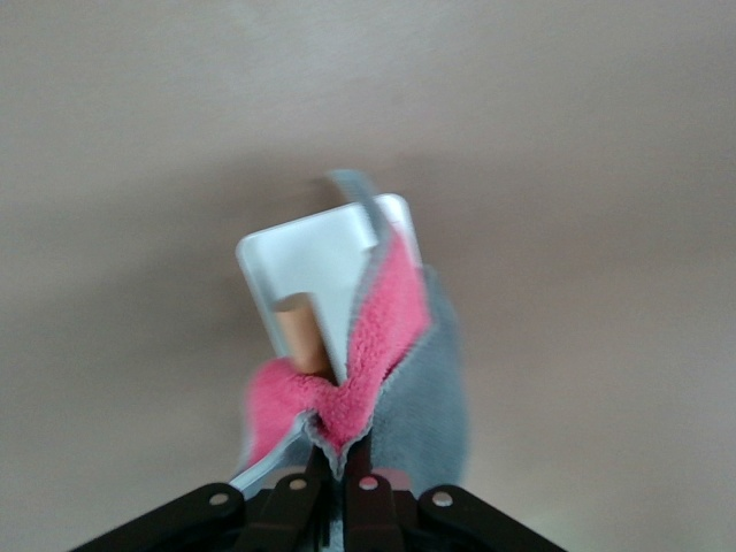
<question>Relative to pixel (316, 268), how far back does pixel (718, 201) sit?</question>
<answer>approx. 0.045 meters</answer>
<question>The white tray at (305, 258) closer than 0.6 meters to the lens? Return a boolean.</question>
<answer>true</answer>
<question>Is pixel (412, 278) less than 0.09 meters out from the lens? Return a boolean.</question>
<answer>false</answer>
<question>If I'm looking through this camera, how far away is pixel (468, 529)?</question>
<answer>approx. 0.098 meters</answer>
